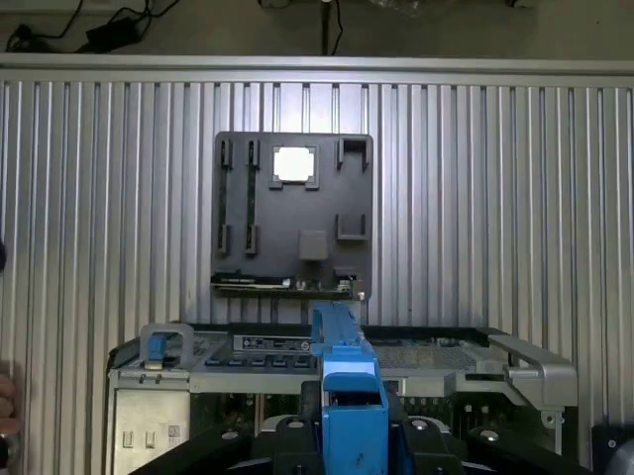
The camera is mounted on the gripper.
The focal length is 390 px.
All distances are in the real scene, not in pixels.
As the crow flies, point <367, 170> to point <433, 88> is 5.7 inches.
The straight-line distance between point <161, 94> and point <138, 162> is 3.8 inches.
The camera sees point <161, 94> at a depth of 20.3 inches.
